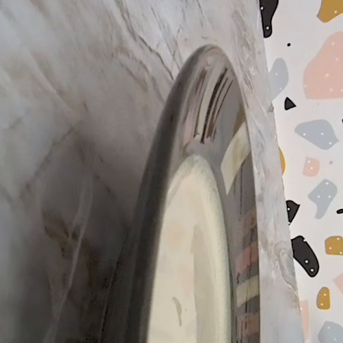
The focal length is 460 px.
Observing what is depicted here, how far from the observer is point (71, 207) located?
0.485 ft

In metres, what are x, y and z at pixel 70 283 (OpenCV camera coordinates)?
(-0.033, 0.034, 0.142)

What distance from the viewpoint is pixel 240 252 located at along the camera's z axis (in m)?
0.247

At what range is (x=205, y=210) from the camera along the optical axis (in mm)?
207

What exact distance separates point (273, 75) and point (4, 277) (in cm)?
43.3

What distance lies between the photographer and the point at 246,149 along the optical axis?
0.774 feet

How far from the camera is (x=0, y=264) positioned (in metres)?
0.117

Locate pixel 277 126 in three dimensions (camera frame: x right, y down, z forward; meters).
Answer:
(0.108, -0.042, 0.517)

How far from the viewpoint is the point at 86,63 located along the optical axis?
168 millimetres

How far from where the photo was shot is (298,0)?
0.486 m

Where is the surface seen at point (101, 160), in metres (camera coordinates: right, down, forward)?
(-0.027, -0.003, 0.168)

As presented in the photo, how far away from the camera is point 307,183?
52.1 centimetres

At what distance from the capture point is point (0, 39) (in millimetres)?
128

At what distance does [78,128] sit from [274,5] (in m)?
0.387
